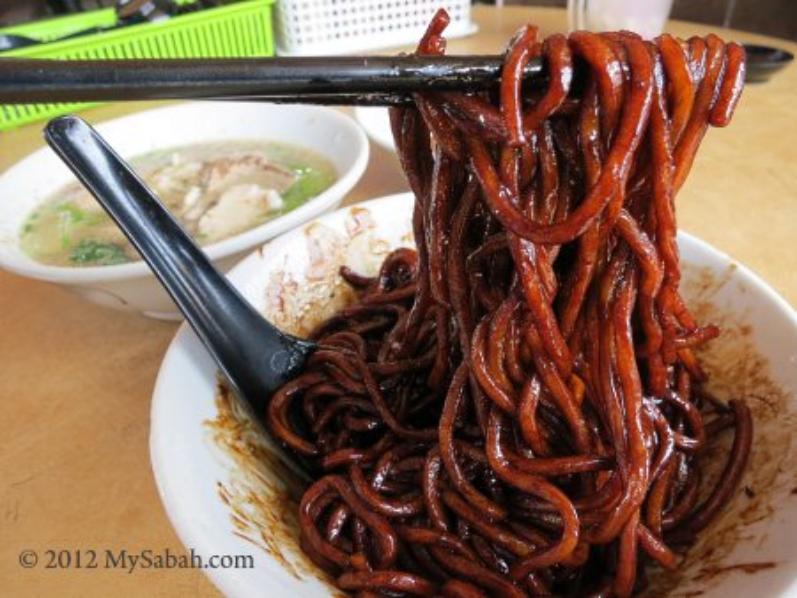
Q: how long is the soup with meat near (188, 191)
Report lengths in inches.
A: 5.8 inches
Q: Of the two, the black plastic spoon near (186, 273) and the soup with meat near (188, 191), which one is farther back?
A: the soup with meat
